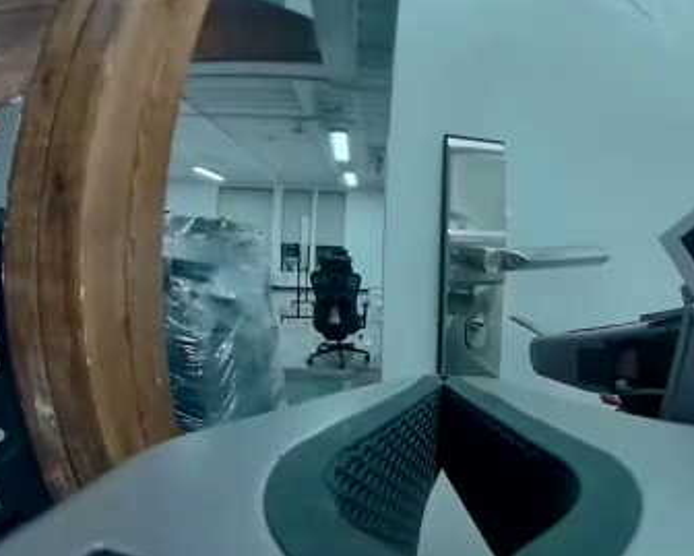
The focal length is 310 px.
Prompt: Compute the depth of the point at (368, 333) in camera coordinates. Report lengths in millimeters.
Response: Approximately 3594 millimeters

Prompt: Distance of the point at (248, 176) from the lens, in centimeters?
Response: Approximately 364.2 centimeters

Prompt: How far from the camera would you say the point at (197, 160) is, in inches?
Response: Approximately 141.1 inches

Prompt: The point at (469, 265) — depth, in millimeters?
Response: Approximately 290 millimeters

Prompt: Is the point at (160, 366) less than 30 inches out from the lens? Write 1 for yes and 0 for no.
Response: 1

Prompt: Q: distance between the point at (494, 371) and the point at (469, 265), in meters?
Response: Approximately 0.119 meters

